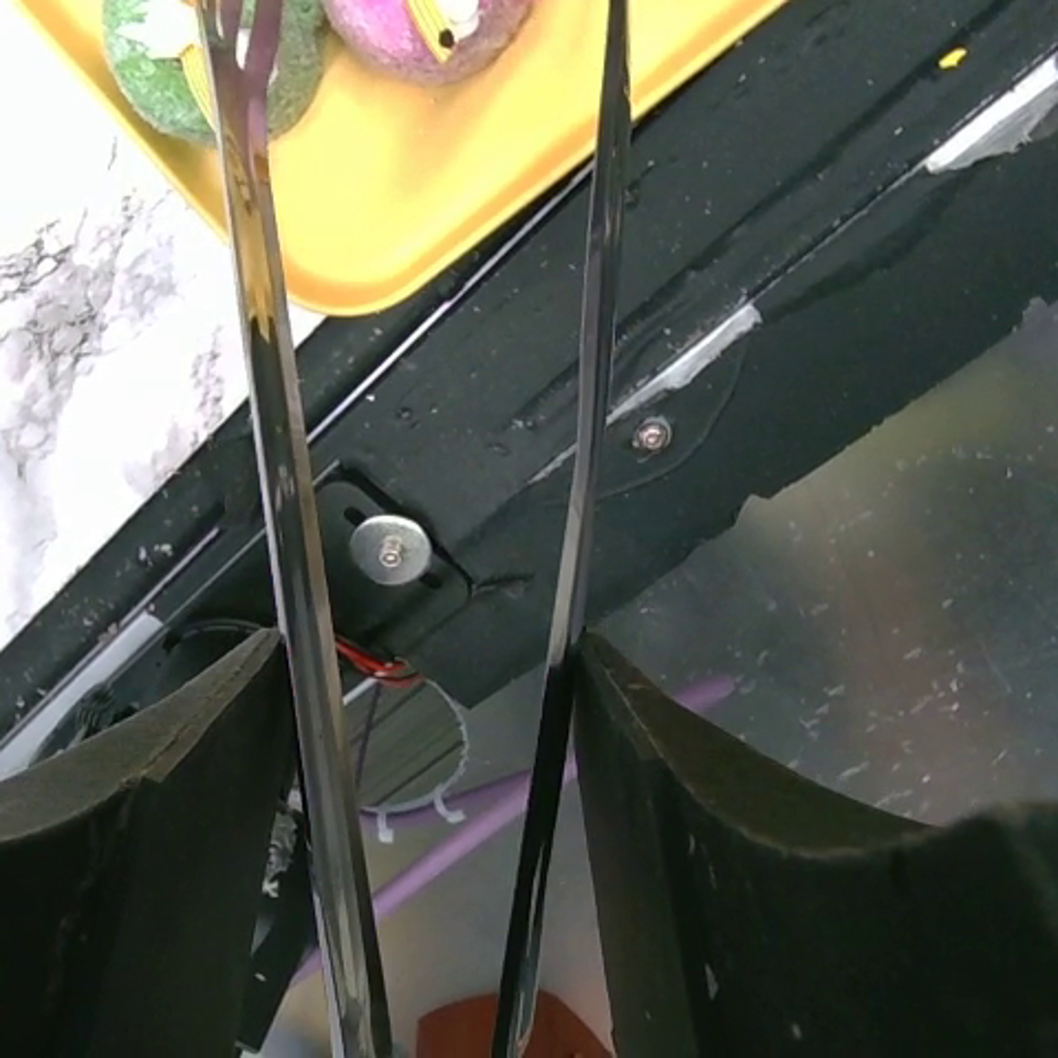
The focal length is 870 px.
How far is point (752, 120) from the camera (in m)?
0.240
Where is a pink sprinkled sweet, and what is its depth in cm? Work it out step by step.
Location: (382, 34)
Edge pixels: (344, 41), (510, 41)
Span in the image = 510 - 344 = 166 px
Physical span ≈ 4.2 cm
Depth = focal length × physical span / span in the image = 870 × 4.2 / 166 = 22.0 cm
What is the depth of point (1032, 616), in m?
0.322
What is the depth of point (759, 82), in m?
0.235
